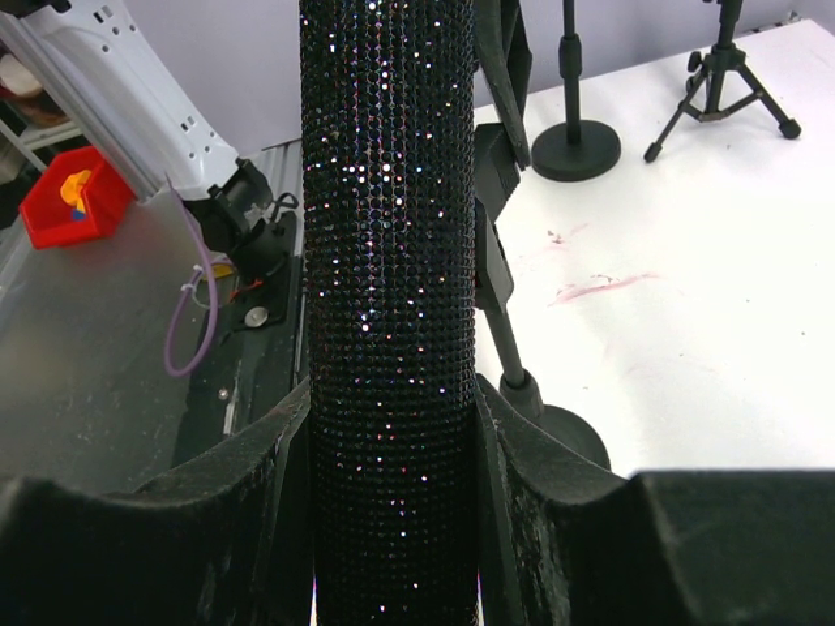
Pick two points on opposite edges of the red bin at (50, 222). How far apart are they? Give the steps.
Real span ≈ 16.7 cm
Opposite edges: (32, 242), (113, 169)
Span in the image = √((113 − 32)² + (242 − 169)²) = 109 px
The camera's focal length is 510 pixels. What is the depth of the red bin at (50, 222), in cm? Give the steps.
Distance from the camera = focal length × real span / span in the image = 510 × 16.7 / 109 = 78.1 cm
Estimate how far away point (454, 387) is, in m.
0.104
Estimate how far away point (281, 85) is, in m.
0.775
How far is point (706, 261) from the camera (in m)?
0.503
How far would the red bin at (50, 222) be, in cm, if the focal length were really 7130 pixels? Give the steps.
Distance from the camera = focal length × real span / span in the image = 7130 × 16.7 / 109 = 1092.4 cm
